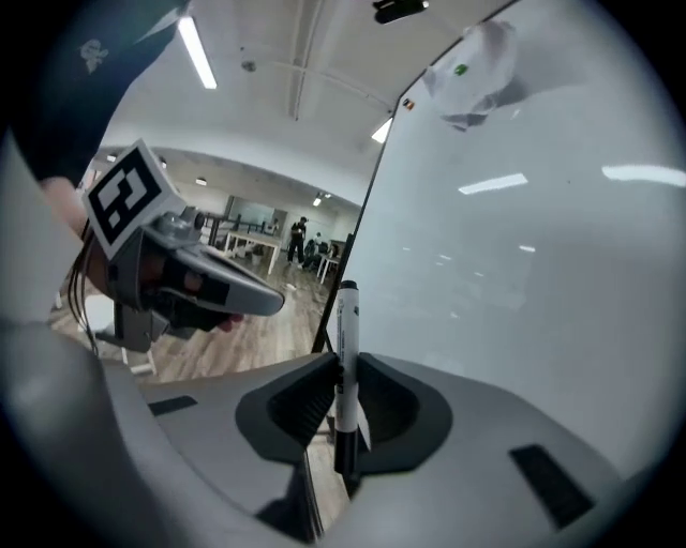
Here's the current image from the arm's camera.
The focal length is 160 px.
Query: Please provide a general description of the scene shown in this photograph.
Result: A gripper with black fingers holds a slim white and black pen-like item upright beside a large glossy white board. To the left, a hand holds another grey device bearing a square black-and-white pattern. Behind them is a bright indoor room with tables and several people in the distance.
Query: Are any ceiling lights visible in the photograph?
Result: Yes, ceiling lights are visible.
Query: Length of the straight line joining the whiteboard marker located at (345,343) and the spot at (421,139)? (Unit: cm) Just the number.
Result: 37
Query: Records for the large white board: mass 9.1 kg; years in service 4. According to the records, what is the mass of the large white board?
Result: The recorded mass of the large white board is 9.1 kg.
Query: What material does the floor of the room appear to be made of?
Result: Wood or wood-look planks.
